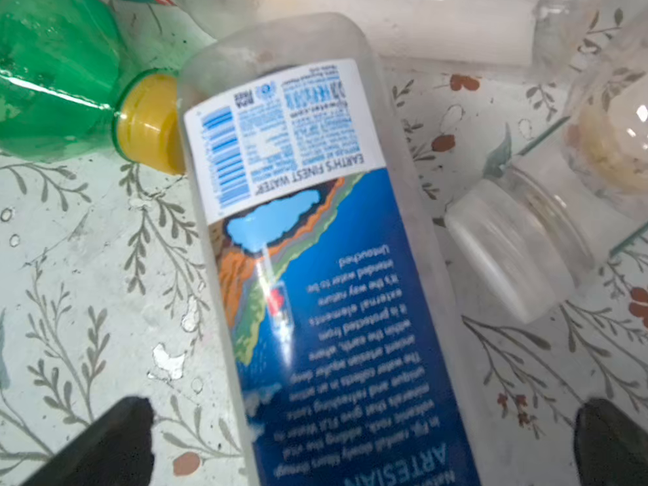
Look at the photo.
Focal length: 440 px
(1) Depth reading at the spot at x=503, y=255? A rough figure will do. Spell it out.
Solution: Twelve centimetres.
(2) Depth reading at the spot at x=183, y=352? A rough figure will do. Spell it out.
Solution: Eighteen centimetres.
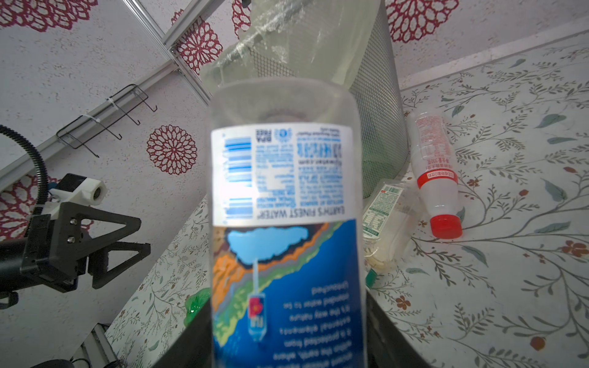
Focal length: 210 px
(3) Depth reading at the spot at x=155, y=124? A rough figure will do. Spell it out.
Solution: Seventy-one centimetres.
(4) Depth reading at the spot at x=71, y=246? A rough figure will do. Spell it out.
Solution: Twenty-three centimetres.
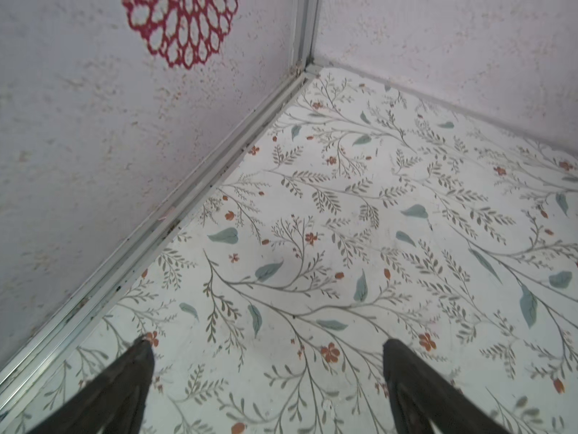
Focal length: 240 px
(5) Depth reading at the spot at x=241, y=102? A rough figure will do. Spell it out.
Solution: Thirty-nine centimetres.
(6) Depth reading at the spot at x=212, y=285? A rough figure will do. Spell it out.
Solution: Twenty-four centimetres.
